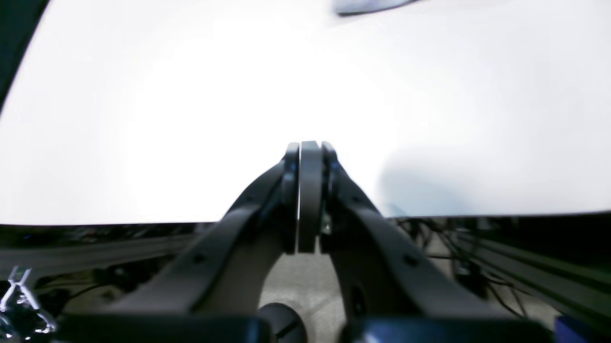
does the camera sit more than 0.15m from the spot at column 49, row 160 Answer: Yep
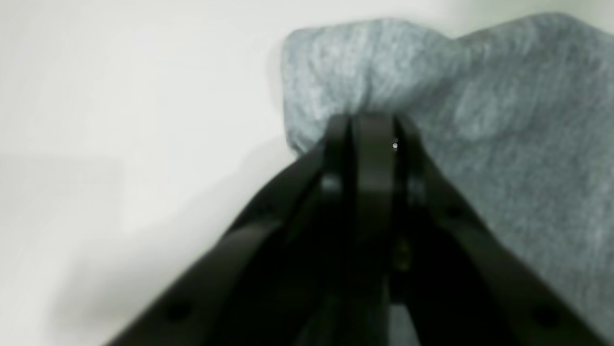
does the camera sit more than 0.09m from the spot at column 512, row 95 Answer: Yep
